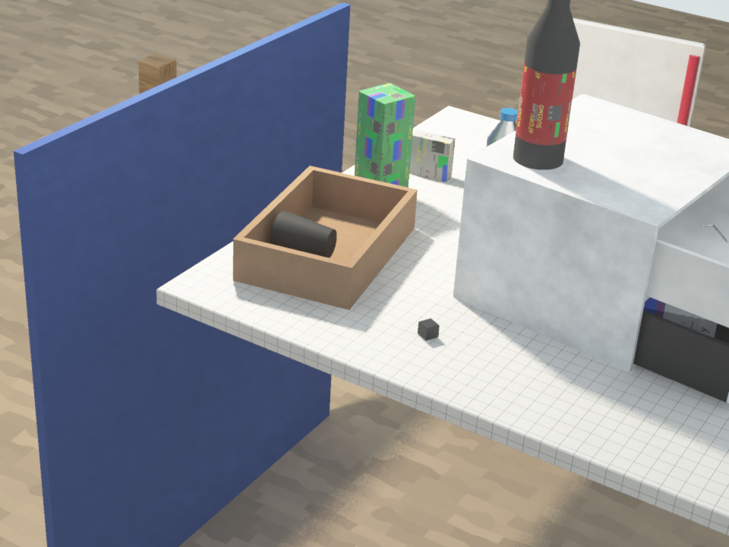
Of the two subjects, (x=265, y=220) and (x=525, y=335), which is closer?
(x=525, y=335)

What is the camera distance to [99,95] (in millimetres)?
5057

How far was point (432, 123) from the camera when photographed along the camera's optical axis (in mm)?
2683

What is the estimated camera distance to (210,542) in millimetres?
2914

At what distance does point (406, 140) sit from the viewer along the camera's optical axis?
231.8 cm

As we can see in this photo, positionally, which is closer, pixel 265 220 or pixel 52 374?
pixel 265 220

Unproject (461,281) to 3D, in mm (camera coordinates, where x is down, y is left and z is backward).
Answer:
(12, -151, -2065)

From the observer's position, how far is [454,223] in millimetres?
2307

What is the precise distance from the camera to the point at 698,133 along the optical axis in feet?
6.894

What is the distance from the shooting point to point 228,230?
2.673 metres

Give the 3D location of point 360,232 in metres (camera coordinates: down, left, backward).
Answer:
(-0.071, 0.007, -2.254)

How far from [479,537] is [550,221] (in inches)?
49.39

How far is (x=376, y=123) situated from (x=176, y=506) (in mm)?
1032

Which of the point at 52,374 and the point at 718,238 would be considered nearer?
the point at 718,238

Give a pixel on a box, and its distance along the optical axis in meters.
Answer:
[384, 134], 2.275 meters

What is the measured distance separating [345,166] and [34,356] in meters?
2.449

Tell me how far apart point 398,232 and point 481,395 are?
0.426 m

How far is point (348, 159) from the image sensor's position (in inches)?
184.32
